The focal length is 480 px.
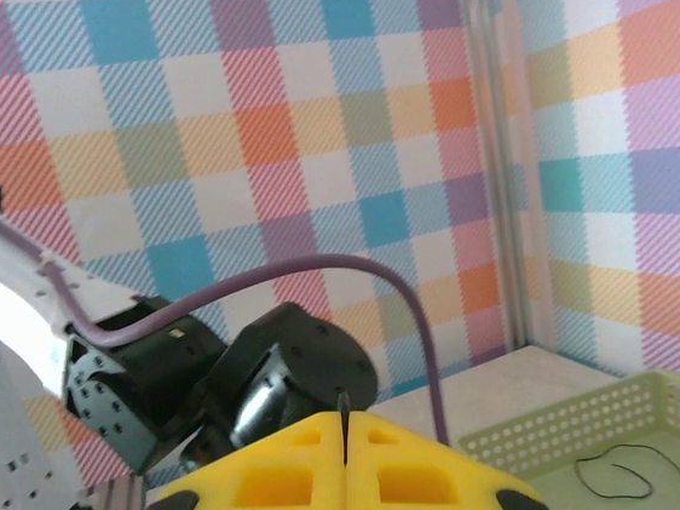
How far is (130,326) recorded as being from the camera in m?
0.257

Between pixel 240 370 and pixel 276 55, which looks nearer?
pixel 240 370

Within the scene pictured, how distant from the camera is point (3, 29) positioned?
618mm

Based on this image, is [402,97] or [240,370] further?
[402,97]

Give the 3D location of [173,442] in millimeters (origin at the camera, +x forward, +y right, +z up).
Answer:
(244, -86, -97)

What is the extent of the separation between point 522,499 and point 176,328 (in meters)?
0.252

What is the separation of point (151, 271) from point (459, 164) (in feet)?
1.842

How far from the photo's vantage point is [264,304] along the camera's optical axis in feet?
2.522

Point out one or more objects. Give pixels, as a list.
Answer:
- thin black strand (343, 406)

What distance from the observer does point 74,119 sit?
0.655m

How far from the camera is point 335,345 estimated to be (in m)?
0.239

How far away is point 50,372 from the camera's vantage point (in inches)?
10.51

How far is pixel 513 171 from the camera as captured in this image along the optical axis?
2.891ft

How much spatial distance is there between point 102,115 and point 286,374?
1.996ft

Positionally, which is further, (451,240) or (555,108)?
(451,240)

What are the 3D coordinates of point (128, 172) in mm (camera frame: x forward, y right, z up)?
(684, -305, 119)

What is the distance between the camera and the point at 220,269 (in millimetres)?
741

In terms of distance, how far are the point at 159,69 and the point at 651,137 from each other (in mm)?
686
